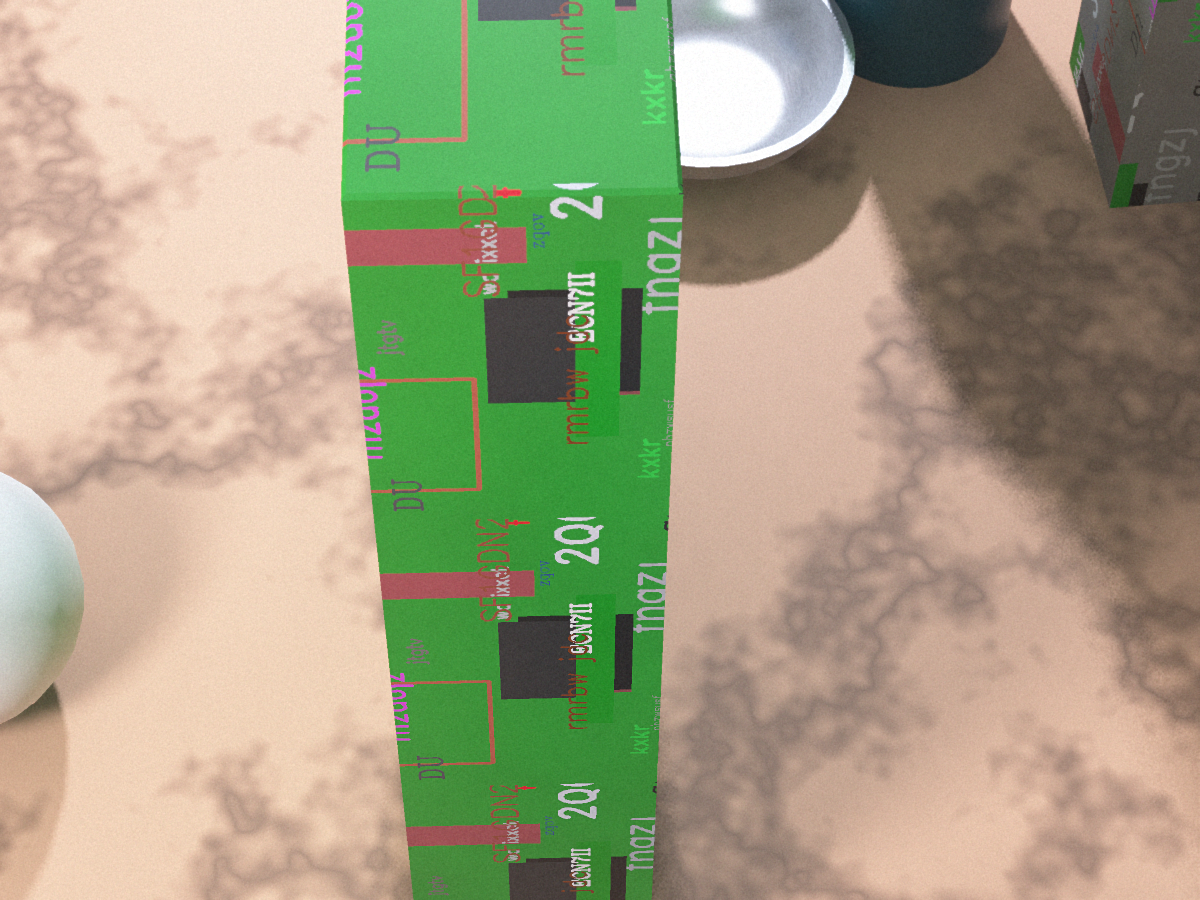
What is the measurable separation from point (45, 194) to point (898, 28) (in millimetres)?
247

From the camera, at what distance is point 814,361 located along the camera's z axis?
0.782 meters

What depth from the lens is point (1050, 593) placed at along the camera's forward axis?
739mm

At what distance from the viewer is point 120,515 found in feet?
2.464

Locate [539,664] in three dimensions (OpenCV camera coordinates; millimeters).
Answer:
(-12, 41, 549)

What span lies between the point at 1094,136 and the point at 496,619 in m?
0.351

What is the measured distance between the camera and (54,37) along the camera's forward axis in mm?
850

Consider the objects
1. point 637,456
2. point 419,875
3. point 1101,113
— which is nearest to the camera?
point 637,456

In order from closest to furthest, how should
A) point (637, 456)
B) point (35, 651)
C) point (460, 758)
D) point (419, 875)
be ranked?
point (637, 456), point (460, 758), point (419, 875), point (35, 651)

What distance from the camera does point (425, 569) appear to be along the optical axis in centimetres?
52.1

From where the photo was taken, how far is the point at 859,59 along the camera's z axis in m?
0.837

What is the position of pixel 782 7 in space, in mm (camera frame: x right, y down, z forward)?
(53, -129, 838)

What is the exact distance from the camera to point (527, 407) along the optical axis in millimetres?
482

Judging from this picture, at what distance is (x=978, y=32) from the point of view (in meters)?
0.829

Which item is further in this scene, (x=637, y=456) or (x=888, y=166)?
(x=888, y=166)

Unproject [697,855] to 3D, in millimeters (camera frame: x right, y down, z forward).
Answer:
(24, 98, 694)

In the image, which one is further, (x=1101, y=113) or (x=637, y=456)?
(x=1101, y=113)

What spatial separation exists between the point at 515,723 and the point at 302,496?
0.202 meters

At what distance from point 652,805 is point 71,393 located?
251mm

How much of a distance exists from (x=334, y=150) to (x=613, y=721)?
30.3 centimetres

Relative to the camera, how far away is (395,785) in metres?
0.705

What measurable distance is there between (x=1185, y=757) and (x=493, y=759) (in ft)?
0.699

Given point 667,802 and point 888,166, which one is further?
point 888,166
